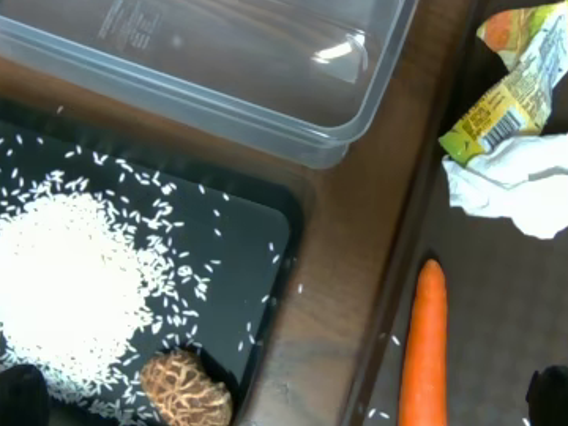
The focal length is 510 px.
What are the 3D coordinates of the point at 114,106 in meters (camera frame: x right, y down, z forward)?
(-0.126, -0.079, 0.382)

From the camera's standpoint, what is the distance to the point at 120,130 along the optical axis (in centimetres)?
37.8

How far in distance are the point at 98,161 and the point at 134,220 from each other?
0.05 m

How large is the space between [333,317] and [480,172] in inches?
5.31

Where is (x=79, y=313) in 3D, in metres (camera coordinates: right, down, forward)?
(-0.139, 0.068, 0.351)

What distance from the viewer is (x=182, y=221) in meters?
0.36

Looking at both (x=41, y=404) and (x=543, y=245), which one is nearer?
(x=41, y=404)

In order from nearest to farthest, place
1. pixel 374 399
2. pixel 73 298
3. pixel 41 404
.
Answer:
pixel 41 404 < pixel 374 399 < pixel 73 298

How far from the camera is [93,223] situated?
36.3cm

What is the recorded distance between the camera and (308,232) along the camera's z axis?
357mm

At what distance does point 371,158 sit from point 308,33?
0.349 feet

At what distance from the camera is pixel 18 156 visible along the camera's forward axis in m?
0.38

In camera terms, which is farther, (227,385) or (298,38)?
(298,38)

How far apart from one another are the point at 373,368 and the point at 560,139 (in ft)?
0.62

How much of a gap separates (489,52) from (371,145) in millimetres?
112

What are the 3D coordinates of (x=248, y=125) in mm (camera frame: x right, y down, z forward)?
(-21, -52, 307)

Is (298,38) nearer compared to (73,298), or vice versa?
(73,298)

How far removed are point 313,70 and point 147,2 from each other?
14.1cm

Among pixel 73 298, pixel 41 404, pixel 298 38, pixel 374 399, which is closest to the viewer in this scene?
pixel 41 404

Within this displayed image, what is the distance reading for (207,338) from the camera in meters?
0.34

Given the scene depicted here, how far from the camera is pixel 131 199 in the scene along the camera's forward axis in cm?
36.5

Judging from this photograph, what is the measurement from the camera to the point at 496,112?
1.070 ft

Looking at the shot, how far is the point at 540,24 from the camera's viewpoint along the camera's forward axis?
327 millimetres
